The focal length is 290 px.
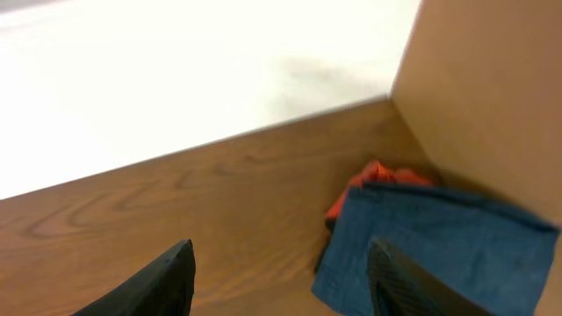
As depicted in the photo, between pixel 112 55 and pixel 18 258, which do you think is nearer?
pixel 112 55

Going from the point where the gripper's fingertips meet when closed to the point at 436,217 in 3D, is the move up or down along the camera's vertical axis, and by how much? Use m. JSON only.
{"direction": "down", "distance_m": 0.051}

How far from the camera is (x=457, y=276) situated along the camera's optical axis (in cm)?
38.1

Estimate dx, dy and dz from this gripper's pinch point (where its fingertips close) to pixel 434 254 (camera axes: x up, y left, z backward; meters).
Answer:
(-0.101, -0.215, -0.294)

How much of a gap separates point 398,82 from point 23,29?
27.78 inches

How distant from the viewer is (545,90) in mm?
355

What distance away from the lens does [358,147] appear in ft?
2.175

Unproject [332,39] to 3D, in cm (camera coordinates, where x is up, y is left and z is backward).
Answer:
(22.8, -10.5, -55.2)

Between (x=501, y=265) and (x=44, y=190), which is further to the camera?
(x=44, y=190)

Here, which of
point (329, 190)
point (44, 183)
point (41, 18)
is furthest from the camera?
point (44, 183)

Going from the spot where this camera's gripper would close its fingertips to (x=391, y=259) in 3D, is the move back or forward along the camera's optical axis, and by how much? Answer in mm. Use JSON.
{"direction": "back", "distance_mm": 18}

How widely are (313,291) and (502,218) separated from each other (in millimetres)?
288

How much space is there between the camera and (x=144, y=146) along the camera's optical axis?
2.132ft

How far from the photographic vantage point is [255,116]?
26.45 inches

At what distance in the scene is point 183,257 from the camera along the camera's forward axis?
0.280ft

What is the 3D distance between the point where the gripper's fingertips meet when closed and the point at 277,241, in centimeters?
48.4

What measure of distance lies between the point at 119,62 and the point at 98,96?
0.089 meters

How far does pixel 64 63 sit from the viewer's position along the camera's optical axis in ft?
1.466

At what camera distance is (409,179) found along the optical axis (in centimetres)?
51.0

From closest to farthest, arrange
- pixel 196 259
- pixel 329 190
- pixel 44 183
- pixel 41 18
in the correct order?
pixel 41 18, pixel 196 259, pixel 329 190, pixel 44 183

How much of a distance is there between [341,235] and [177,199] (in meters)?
0.370

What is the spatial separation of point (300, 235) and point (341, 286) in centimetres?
14.0

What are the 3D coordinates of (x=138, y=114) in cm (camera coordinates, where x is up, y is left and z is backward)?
(8.5, 28.2, -57.0)

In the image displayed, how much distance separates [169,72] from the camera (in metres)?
0.514

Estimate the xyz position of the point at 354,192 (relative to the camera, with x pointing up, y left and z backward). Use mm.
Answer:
(-56, -118, -445)

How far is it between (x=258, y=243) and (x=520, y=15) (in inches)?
21.01
